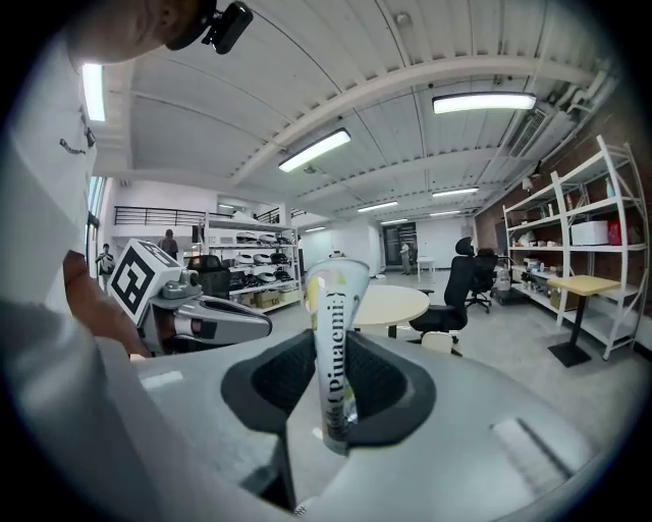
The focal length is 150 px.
Depth estimate for the spot at pixel x=283, y=235, please.
Answer:
3.74m from the camera.
Depth estimate for the small bin at x=440, y=341, please.
Answer:
0.70m from the camera.
Depth estimate for the can at x=333, y=347, please.
Answer:
0.10m from the camera.
Depth estimate for the spot at pixel x=450, y=181, please.
Answer:
3.27m from the camera.
Depth estimate for the spot at pixel x=281, y=213, please.
Answer:
3.80m from the camera.
Depth estimate for the spot at pixel x=414, y=243, please.
Answer:
5.48m from the camera.
At what distance from the camera does the spot at pixel x=383, y=155 appear?
Answer:
Roughly 2.42m from the viewpoint.
Camera-to-spot at pixel x=458, y=315 range?
Answer:
1.08m, roughly.
